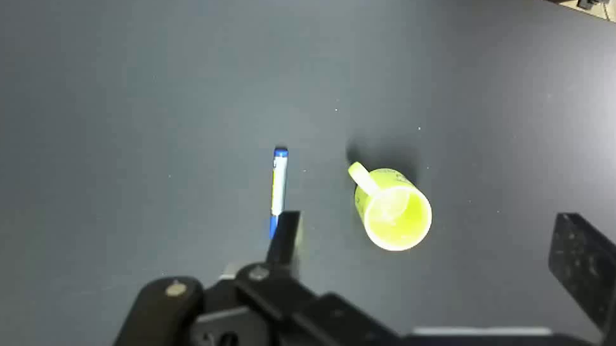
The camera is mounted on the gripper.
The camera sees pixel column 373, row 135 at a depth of 65 cm.
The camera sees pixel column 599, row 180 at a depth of 68 cm.
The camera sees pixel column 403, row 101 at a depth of 63 cm.
